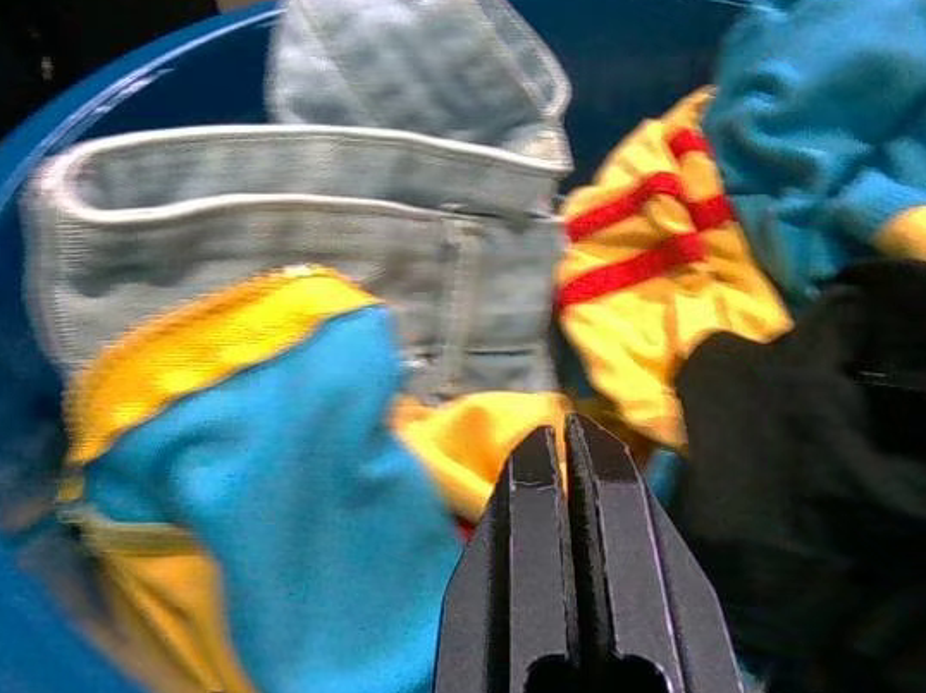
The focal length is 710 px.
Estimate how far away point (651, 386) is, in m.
0.226
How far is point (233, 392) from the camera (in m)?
0.140
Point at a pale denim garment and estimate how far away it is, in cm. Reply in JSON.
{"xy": [148, 220], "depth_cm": 14.4}
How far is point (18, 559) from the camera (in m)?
0.113
